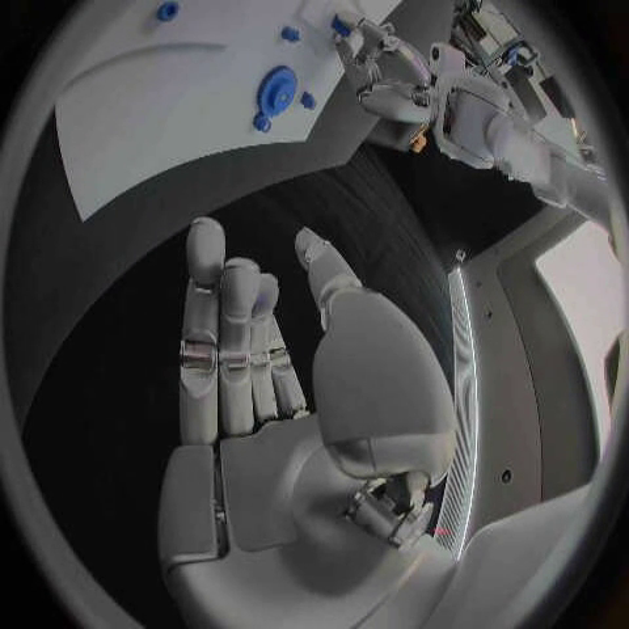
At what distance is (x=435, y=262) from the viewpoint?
2040 millimetres

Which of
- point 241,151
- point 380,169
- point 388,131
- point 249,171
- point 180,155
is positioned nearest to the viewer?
point 180,155

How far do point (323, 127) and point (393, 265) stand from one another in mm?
1295

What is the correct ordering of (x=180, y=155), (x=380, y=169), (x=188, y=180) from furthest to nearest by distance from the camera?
(x=380, y=169)
(x=188, y=180)
(x=180, y=155)

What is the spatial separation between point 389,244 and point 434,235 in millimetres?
1538

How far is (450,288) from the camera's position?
6.930 ft

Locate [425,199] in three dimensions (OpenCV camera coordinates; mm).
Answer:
(1740, -1373, 2110)

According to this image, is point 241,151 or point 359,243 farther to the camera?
point 359,243

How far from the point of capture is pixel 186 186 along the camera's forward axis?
0.604 feet

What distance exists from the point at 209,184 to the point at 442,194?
298.1 cm

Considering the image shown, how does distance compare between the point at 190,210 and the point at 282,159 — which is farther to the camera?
the point at 282,159

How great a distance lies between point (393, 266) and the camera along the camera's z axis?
55.18 inches

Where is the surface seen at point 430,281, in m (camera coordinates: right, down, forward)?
(1.399, -0.305, 1.749)

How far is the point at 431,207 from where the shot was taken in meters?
2.108

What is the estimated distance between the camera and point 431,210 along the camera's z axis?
2.129 meters

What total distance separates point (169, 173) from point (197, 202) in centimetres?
7.8

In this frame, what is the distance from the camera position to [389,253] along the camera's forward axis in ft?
4.696

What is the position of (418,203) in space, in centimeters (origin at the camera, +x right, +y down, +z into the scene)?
(165.6, -133.7, 218.1)

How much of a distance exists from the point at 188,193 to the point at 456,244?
3227 millimetres

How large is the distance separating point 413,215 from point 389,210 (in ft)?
2.271

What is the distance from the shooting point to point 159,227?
0.611 ft

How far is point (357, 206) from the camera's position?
1378mm

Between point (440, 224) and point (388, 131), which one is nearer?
point (388, 131)
